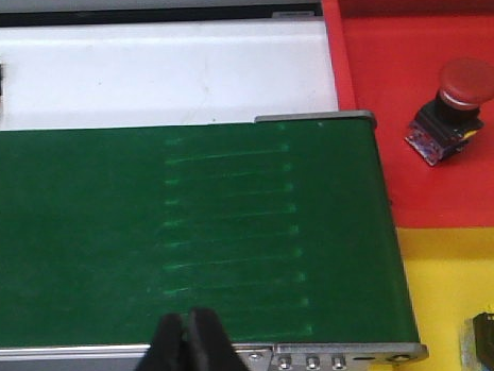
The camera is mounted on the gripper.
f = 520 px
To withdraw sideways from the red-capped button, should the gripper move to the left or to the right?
left
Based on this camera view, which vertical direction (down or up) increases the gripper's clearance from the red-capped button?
down
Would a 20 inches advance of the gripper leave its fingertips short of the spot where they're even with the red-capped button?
no
